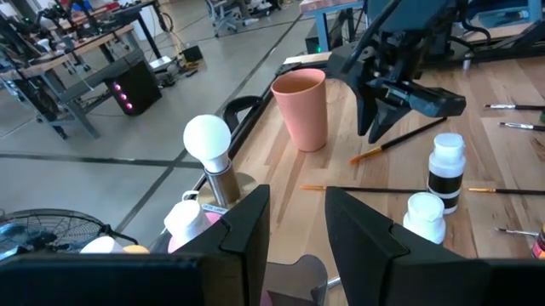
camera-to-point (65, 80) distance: 3.13 metres
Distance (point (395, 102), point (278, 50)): 3.71 metres
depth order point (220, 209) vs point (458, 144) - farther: Point (220, 209)
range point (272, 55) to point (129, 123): 1.97 metres
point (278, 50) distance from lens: 3.76 metres
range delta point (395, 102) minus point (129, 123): -2.79 metres
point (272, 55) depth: 3.66 metres
